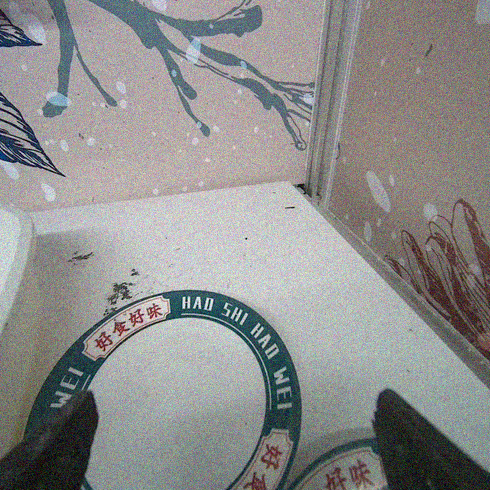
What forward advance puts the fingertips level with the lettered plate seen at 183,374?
0.092 m

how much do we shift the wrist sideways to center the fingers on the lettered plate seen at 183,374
Left: 0.039 m

